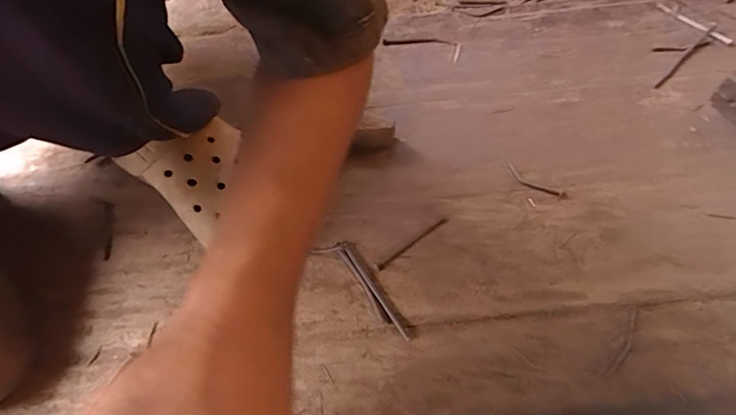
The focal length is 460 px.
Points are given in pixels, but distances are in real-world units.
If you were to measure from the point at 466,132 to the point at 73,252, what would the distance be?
0.447m

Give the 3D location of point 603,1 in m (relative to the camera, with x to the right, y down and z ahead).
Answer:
(0.313, -0.274, 0.607)

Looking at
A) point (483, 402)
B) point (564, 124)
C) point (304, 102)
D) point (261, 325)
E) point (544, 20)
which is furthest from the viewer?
point (544, 20)

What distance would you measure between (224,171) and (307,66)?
0.235 meters

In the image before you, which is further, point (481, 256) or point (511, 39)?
point (511, 39)

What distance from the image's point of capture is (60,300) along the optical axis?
0.453m

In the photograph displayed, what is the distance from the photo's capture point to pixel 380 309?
1.441ft

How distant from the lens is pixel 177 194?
42.2 centimetres

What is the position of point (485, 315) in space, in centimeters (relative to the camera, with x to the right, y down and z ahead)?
(11.3, 10.3, 43.6)

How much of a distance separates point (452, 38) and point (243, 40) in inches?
11.03

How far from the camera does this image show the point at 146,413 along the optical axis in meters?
0.116

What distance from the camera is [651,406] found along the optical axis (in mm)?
299

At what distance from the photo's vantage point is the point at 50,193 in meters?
0.517

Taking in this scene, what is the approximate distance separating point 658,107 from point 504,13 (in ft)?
0.735

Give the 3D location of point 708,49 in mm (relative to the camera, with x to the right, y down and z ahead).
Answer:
(425, -197, 569)

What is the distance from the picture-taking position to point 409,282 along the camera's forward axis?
0.449 metres

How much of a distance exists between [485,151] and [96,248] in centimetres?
43.5

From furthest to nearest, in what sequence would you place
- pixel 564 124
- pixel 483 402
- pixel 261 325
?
1. pixel 564 124
2. pixel 483 402
3. pixel 261 325

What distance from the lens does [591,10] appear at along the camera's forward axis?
0.597m

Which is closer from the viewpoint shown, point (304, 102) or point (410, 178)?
point (304, 102)

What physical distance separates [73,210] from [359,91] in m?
0.408

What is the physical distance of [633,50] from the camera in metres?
0.574

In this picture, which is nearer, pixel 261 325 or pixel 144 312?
pixel 261 325
